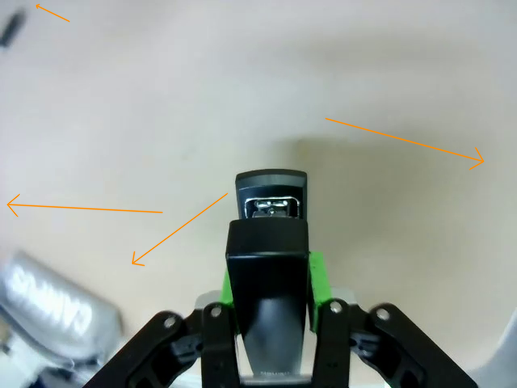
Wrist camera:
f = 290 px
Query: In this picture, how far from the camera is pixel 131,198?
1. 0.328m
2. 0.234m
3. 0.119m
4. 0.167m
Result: 2
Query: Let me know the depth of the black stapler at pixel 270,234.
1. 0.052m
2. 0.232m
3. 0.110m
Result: 3
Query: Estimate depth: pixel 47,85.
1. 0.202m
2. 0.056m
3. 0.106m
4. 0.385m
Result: 1
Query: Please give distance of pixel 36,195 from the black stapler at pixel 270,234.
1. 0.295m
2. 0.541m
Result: 1
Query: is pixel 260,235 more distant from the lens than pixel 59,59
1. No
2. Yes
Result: 1
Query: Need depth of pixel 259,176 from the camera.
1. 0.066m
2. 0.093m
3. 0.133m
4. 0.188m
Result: 3
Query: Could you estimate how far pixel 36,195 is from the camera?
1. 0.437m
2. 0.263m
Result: 2
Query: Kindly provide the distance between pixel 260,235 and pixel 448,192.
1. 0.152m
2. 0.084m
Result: 1
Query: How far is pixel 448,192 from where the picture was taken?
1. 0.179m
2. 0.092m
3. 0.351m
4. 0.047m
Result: 1
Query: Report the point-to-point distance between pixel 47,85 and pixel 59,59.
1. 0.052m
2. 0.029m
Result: 2
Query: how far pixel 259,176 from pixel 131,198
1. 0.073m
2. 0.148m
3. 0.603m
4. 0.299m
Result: 2
